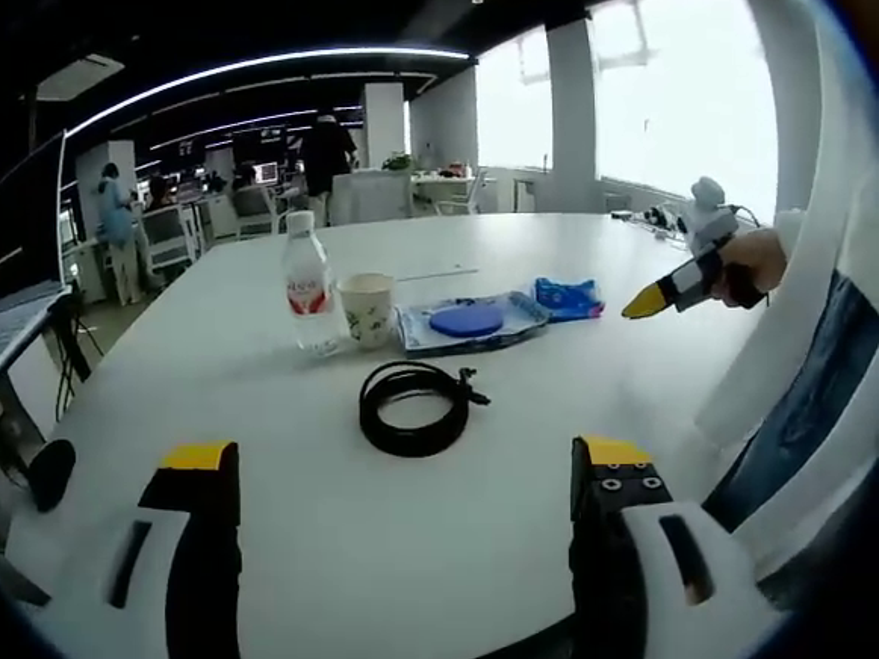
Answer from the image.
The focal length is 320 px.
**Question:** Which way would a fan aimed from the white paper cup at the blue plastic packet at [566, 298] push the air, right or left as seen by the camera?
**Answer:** right

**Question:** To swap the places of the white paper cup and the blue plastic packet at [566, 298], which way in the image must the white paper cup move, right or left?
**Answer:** right

